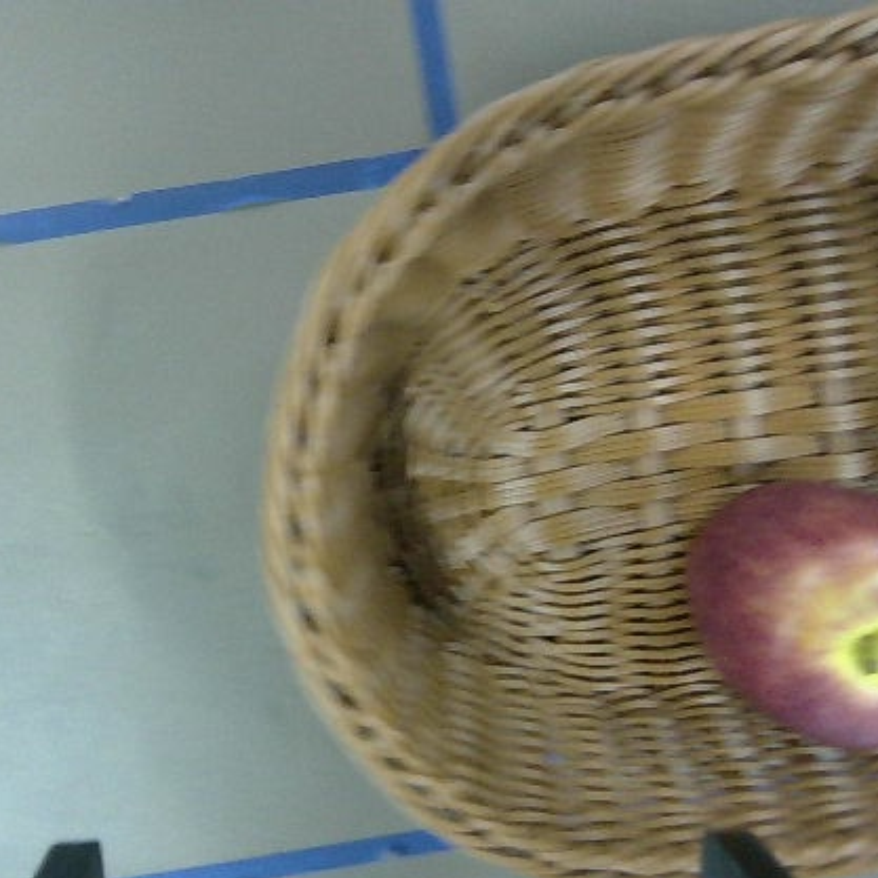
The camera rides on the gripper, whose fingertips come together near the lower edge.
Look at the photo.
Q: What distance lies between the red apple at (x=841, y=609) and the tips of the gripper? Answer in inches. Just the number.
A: 7.0
